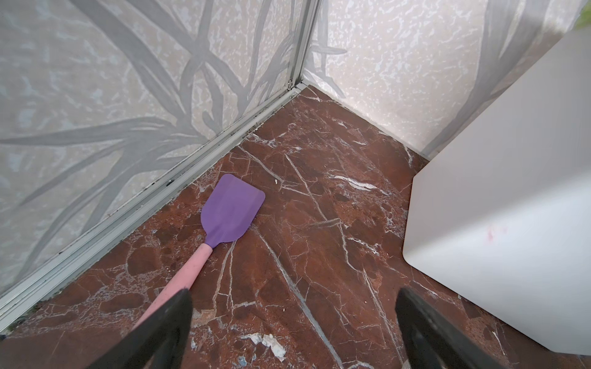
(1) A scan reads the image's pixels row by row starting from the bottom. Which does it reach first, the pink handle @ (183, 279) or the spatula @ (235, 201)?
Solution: The pink handle.
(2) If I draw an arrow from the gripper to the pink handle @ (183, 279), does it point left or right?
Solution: Left.
